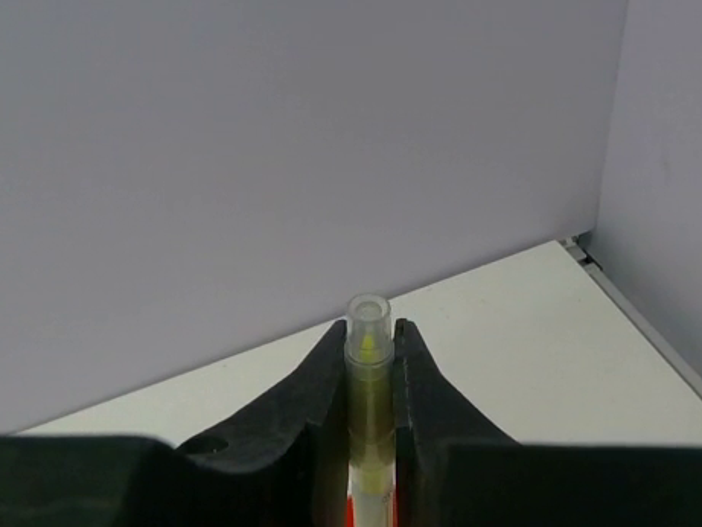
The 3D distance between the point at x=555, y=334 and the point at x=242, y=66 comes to 11 inches.
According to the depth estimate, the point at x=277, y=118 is 14 inches from the camera.
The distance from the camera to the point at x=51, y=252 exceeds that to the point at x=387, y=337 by 10 inches.
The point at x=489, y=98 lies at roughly 16 inches from the camera.
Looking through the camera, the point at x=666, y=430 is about 15 inches away.
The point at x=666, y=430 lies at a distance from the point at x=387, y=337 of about 13 inches.
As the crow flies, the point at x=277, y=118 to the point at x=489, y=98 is 6 inches.
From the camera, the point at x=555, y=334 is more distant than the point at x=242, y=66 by 4 inches.
